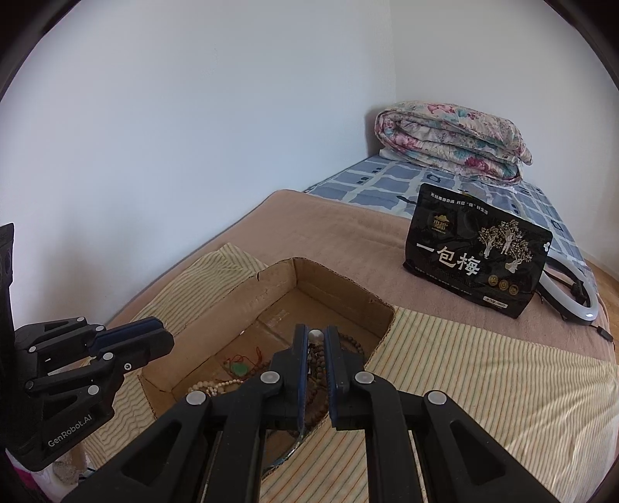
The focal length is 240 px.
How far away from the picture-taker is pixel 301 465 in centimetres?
17.7

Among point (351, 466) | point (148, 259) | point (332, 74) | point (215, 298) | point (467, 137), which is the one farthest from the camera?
point (467, 137)

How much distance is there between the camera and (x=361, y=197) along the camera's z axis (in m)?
0.66

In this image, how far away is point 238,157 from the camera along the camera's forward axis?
49.2 centimetres

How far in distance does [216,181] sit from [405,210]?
0.47 metres

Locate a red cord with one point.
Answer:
(259, 354)

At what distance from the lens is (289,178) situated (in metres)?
0.67

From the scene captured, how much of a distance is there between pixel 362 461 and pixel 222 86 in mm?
656

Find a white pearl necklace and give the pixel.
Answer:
[214, 387]

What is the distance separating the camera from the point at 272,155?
22.75 inches

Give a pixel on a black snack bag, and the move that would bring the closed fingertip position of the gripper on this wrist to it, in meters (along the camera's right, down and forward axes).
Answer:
(476, 251), offset (0.250, -0.063, 0.172)

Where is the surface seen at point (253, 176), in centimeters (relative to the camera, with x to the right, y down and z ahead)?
(-14.5, -23.3, 55.7)

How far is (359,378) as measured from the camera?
0.259 feet

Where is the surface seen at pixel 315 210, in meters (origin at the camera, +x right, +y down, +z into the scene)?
(0.009, -0.142, 0.564)

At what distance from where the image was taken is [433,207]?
32.5 cm

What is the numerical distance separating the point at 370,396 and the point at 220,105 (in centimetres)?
54.9

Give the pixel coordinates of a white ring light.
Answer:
(569,301)

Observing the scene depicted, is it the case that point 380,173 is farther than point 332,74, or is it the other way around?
point 380,173

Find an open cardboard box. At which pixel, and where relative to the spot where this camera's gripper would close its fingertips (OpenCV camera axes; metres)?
(232, 298), offset (-0.099, 0.000, 0.155)

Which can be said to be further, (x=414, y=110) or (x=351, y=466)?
(x=414, y=110)

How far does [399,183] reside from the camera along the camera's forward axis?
74.2 cm

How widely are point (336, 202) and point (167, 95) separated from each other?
1.542 feet
